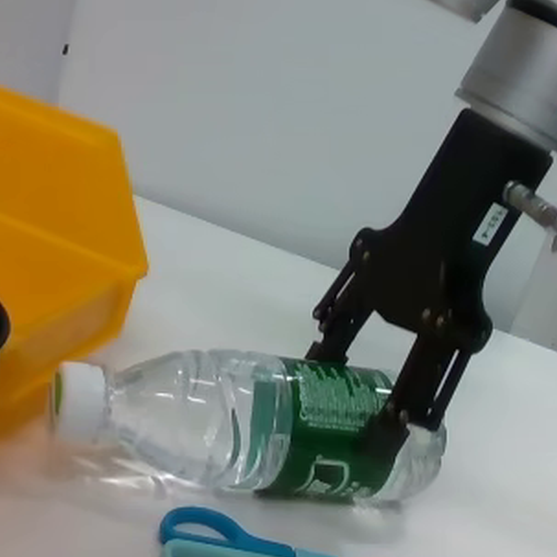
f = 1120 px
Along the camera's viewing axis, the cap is 18.0 in out.
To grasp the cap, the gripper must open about 0.9 in.
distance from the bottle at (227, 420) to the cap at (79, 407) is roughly 2.5 in
